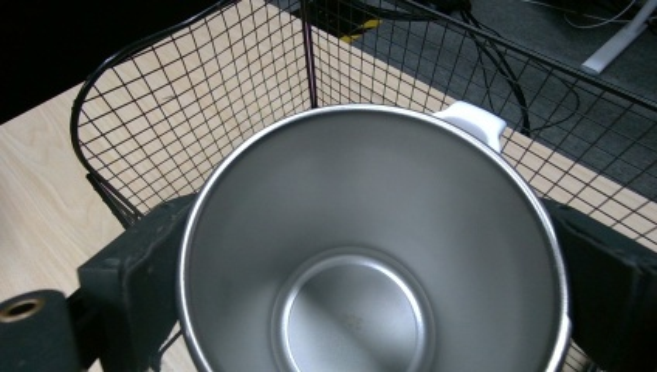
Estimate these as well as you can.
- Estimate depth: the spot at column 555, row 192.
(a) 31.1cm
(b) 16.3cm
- a
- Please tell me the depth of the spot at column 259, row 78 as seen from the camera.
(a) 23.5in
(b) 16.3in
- b
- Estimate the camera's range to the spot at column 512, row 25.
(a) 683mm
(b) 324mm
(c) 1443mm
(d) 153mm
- c
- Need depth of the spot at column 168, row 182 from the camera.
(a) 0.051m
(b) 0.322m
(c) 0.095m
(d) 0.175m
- b
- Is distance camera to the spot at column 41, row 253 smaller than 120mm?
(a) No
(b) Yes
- a
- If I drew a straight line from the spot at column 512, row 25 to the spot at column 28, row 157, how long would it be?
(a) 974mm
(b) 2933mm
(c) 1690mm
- c
